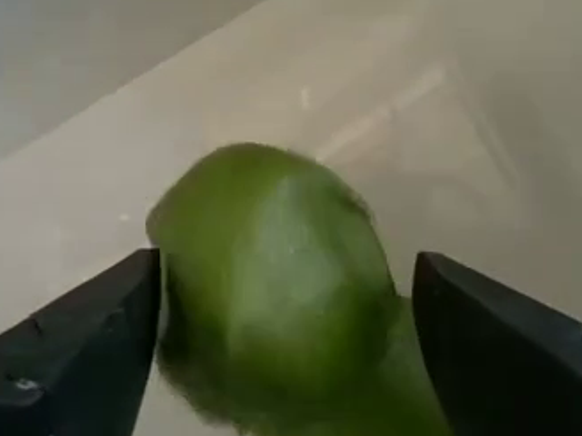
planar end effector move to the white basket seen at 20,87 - left: 2.5in / up: 1.1in
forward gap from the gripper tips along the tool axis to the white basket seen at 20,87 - 1.8in
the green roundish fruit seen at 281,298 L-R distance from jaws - left: 0.1in
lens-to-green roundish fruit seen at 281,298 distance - 3.9in
